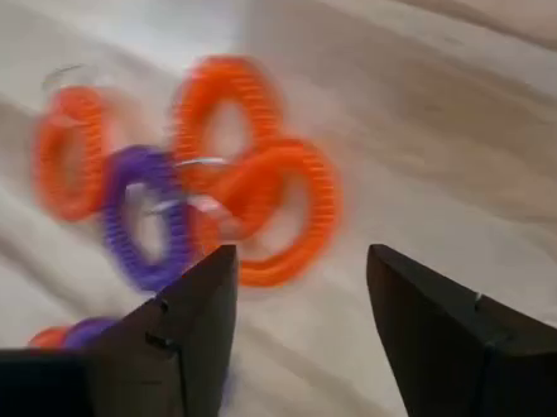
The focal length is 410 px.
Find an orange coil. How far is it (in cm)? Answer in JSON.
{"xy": [78, 105], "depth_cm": 17.3}
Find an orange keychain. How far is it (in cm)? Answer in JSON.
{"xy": [283, 156], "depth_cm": 13.1}
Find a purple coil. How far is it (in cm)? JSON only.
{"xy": [140, 163], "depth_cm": 16.3}
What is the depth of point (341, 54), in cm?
12.7
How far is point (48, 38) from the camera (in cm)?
18.0
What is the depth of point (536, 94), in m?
0.114
